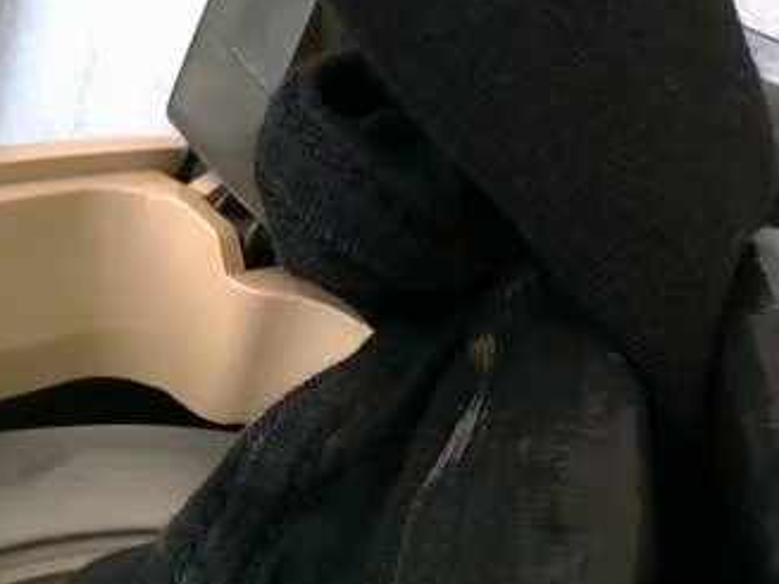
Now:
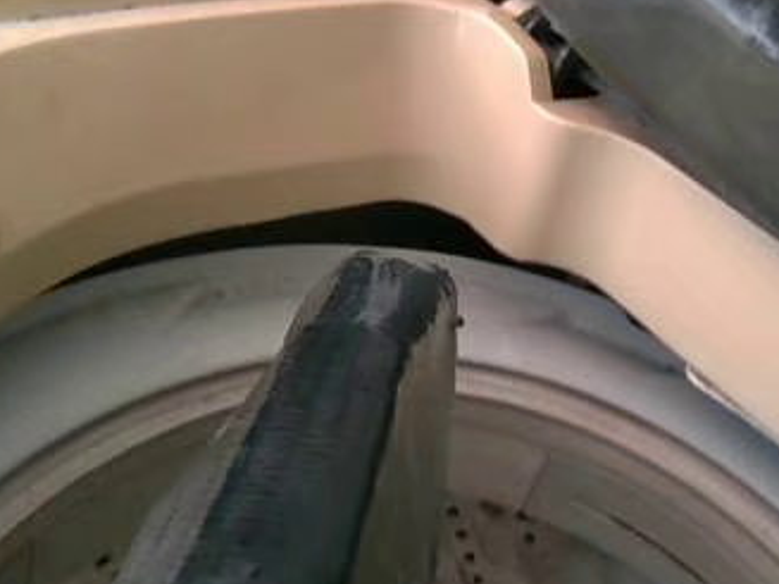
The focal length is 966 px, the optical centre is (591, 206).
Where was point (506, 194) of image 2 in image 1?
[204, 361]
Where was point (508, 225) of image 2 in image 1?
[208, 390]
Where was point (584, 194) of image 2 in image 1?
[281, 354]
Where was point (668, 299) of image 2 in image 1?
hidden
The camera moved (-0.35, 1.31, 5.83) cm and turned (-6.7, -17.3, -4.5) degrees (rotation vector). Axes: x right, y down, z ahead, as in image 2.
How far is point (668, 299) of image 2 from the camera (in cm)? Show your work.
In image 1: hidden, so can't triangulate
Estimated depth ≈ 37.6 cm
